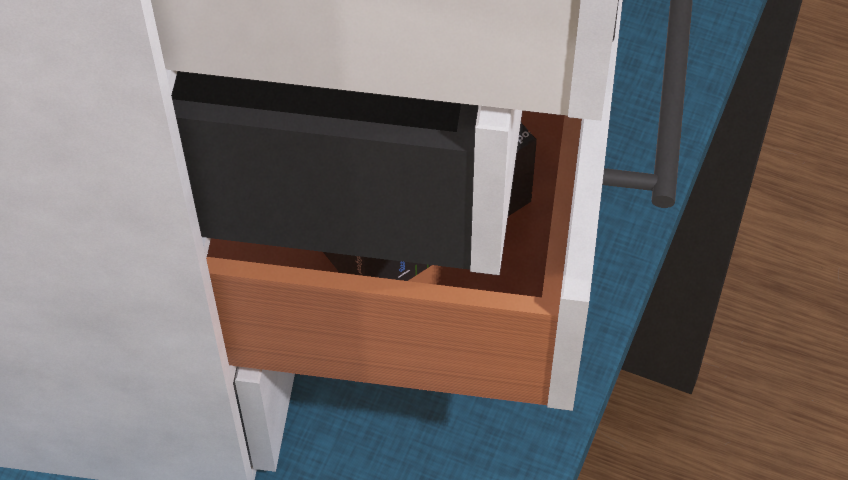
(1) what depth is the spot at pixel (174, 149) at
In centimetres, please.
Solution: 70.1
(2) what depth is the spot at pixel (202, 414) at
In centimetres, please.
Solution: 90.8
(3) Distance of the spot at pixel (509, 239) relative to the spot at pixel (684, 15) (centimetres)?
Solution: 13.9
(4) Work out how far the spot at pixel (202, 414) is from the spot at pixel (174, 149). In centimetres, please.
Solution: 23.9
(5) How far away does the spot at pixel (359, 393) sit from the point where this was shot (centimetres)?
Solution: 102.8
(6) What's the camera's distance to the spot at pixel (684, 15) (centimetres)?
Solution: 91.8
(7) Find the distance between the spot at pixel (23, 147) and the camera. In centimetres, please.
Solution: 71.4
